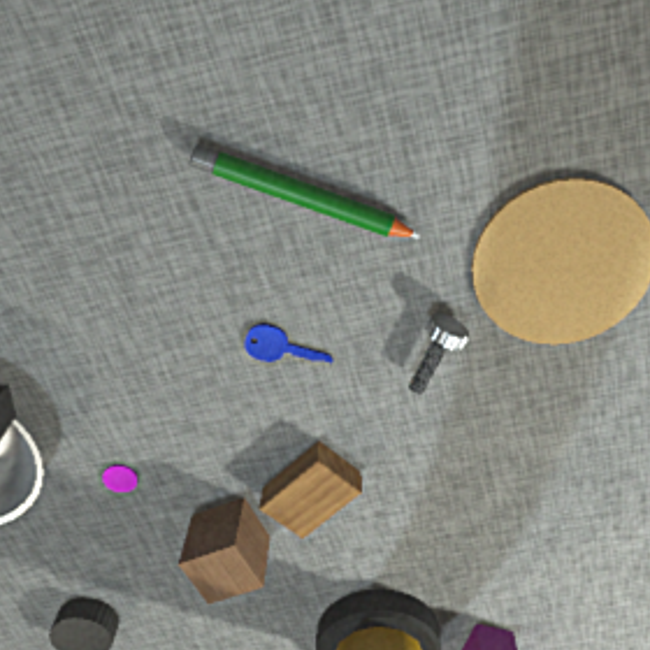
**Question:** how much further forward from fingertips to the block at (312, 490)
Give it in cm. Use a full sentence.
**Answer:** Measured along the approach axis, the fingertips are short of the block at (312, 490) by 24.7 cm.

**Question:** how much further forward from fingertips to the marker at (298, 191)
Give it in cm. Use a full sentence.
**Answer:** Measured along the approach axis, the fingertips are short of the marker at (298, 191) by 25.2 cm.

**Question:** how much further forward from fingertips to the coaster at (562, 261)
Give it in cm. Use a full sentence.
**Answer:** Measured along the approach axis, the fingertips are short of the coaster at (562, 261) by 26.3 cm.

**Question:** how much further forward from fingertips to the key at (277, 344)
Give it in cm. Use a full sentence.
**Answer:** Measured along the approach axis, the fingertips are short of the key at (277, 344) by 26.2 cm.

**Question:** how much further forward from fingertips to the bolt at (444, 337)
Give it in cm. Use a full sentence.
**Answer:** Measured along the approach axis, the fingertips are short of the bolt at (444, 337) by 24.4 cm.

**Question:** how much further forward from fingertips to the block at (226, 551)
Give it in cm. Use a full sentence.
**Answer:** Measured along the approach axis, the fingertips are short of the block at (226, 551) by 22.7 cm.

